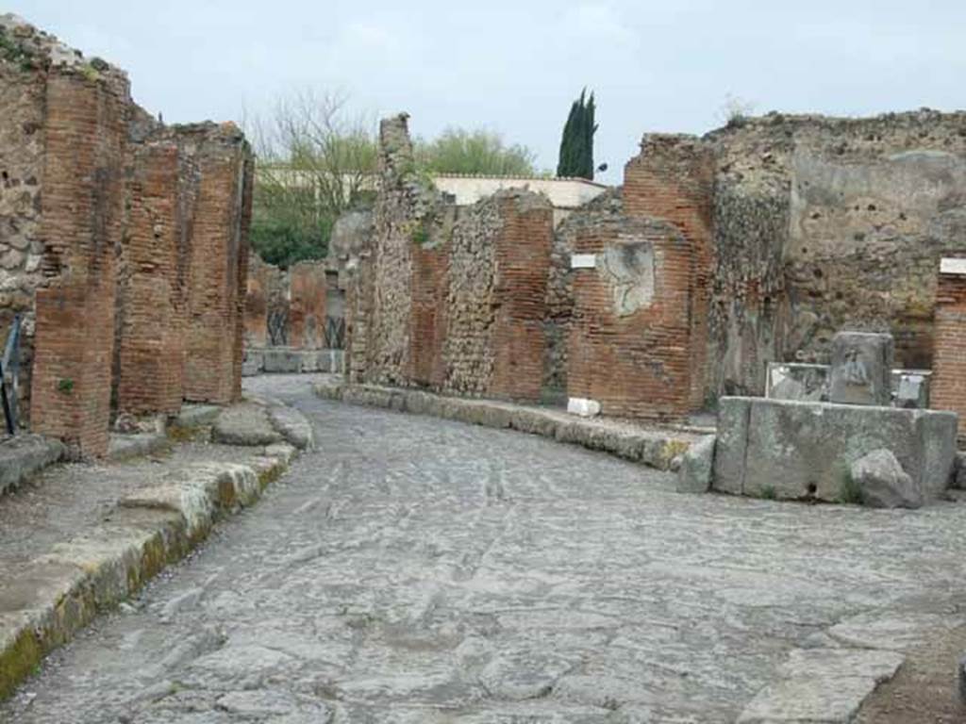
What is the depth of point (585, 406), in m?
16.16
